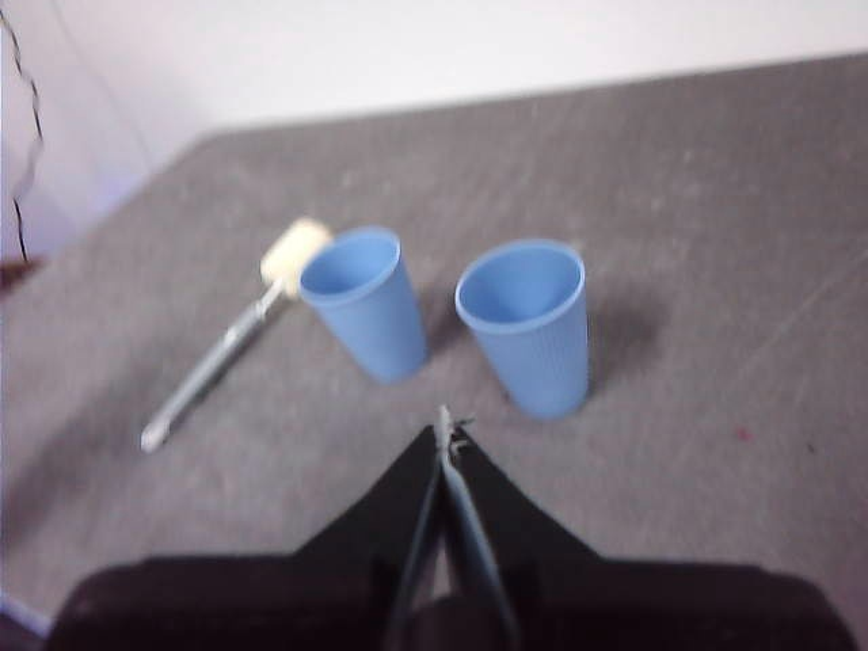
The distance between the lens and the cup at [520, 297] is 0.429 m.
Centering the tool tip on the cup at [520, 297] calls for a sideways translation of 0.054 m right.
